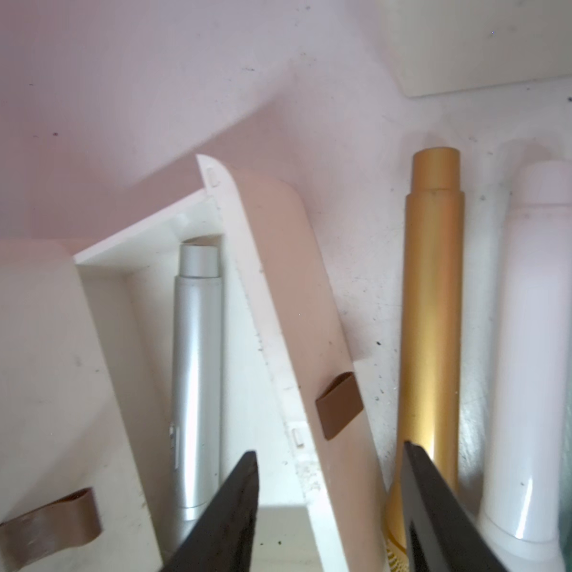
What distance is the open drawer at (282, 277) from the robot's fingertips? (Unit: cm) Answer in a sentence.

Measured from the fingertips, the open drawer at (282, 277) is 9.1 cm away.

